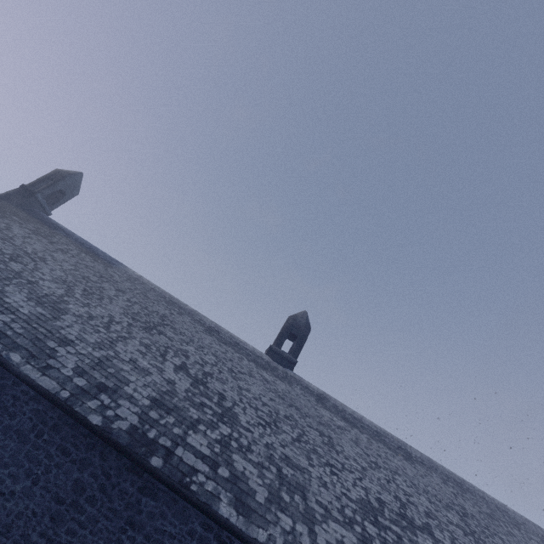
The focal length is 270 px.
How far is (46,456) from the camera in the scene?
6.83 m

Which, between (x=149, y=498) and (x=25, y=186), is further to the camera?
(x=25, y=186)

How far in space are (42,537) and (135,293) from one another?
10060 millimetres

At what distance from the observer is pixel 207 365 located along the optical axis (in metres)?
12.3

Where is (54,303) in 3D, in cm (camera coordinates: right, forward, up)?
(-848, 1062, -124)

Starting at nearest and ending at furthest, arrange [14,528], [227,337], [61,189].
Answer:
[14,528] → [227,337] → [61,189]

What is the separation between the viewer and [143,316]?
13023mm

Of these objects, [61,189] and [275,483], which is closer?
[275,483]

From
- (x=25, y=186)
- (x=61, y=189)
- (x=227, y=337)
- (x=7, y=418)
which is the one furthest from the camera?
(x=61, y=189)

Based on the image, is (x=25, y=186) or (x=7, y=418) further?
(x=25, y=186)

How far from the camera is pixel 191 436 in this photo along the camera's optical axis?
8.39 metres

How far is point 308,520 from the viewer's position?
789cm

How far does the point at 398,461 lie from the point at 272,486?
322 inches

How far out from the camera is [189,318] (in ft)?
50.8

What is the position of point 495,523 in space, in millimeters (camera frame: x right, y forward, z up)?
(10222, 12461, -11507)

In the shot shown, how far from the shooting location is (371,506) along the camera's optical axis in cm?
960

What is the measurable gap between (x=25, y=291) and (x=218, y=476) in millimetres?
9794

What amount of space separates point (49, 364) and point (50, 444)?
229 centimetres

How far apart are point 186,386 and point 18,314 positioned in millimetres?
6192

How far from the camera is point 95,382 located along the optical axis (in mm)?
8383

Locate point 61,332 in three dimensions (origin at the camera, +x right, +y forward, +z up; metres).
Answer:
(-7.34, 9.49, -2.12)

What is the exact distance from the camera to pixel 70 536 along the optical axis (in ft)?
20.4

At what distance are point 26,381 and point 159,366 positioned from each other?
3.89 metres
